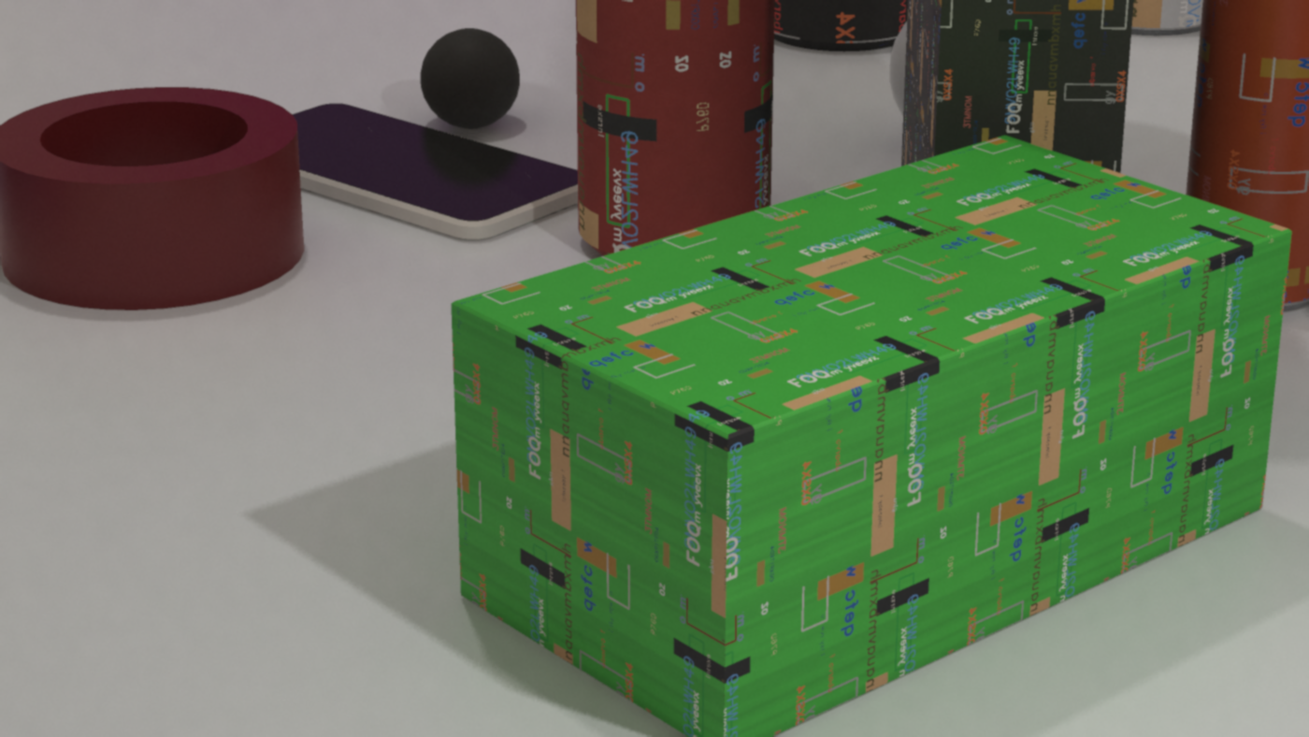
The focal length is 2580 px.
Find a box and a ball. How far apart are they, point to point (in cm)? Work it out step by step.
Box: at (859, 426), depth ≈ 64.6 cm
Ball: at (469, 78), depth ≈ 108.6 cm
Gap in the image plane ≈ 18.8 cm
Depth gap = 108.6 − 64.6 = 44.0 cm
Straight-line distance = √(gap in the image plane² + depth gap²) = √(18.8² + 44.0²) = 47.8 cm
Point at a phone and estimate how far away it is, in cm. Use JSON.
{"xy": [426, 174], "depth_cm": 103.4}
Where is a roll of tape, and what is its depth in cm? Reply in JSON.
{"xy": [150, 210], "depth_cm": 91.1}
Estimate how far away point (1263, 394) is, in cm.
76.1
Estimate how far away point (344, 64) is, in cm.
120.0
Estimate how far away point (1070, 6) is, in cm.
82.1
